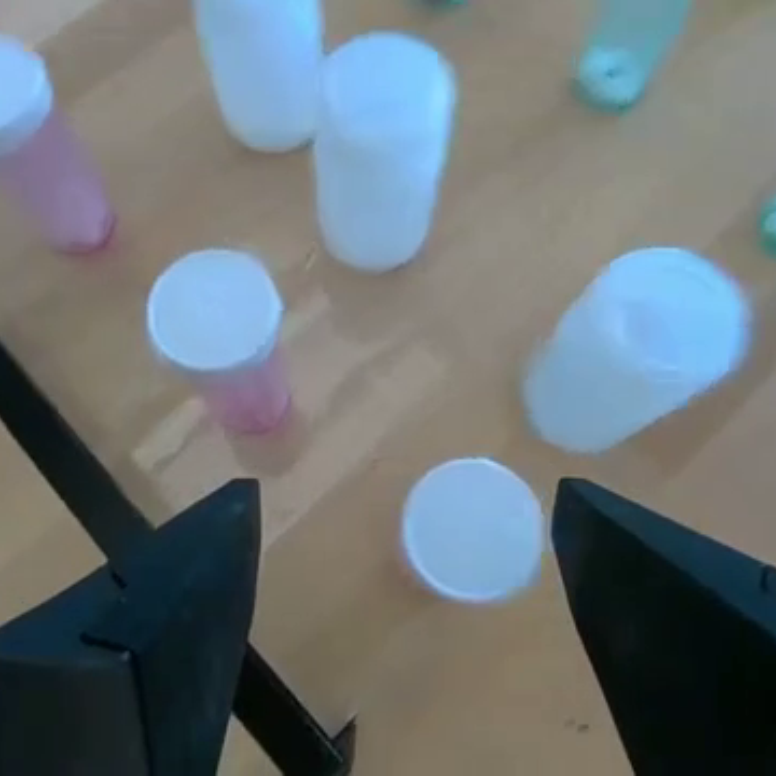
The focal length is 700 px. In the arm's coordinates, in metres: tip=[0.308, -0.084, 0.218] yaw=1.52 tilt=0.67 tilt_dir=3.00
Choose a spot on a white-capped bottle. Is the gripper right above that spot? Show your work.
White-capped bottle: at (475, 529)
Going straight down, the gripper lands at: (360, 562)
Offset right in the image ≈ 0.016 m
Offset up in the image ≈ 0.001 m
Image right, in the arm's axes = (cos(yaw), sin(yaw)) = (cos(1.52), sin(1.52)) = (0.051, 0.999)
Image up, in the arm's axes = (-sin(yaw), cos(yaw)) = (-0.999, 0.051)
Move = offset right * image right + offset up * image up = 0.016 * (0.051, 0.999) + 0.001 * (-0.999, 0.051) = (0.000, 0.016) m
Goal = tip + move = (0.308, -0.084) + (0.000, 0.016) = (0.308, -0.068) m
Distance to move = sqrt(0.000^2 + 0.016^2) = 0.016 m
Lined up (within 0.02 m)? 0.016 < 0.02, so yes
